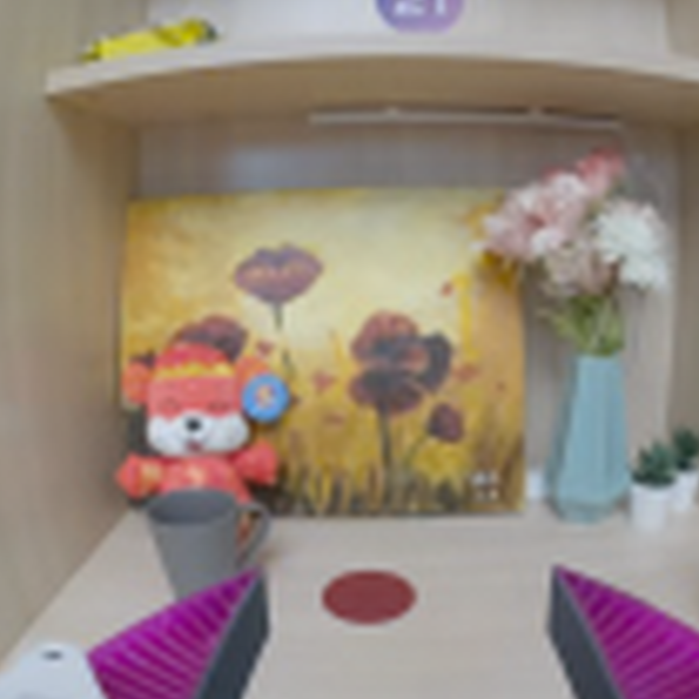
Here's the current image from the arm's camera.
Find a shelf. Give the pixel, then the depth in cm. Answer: (x=399, y=84), 57.8 cm
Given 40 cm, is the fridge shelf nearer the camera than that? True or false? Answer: not in frame
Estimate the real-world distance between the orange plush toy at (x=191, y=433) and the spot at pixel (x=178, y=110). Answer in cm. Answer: 38.4
